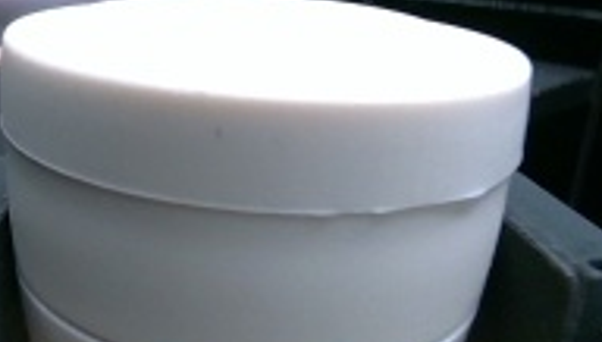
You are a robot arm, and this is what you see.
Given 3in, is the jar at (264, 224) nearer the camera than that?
yes
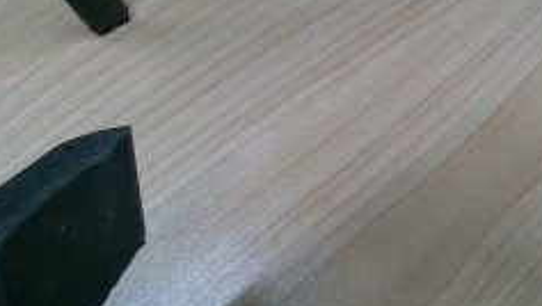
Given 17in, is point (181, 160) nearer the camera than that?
yes
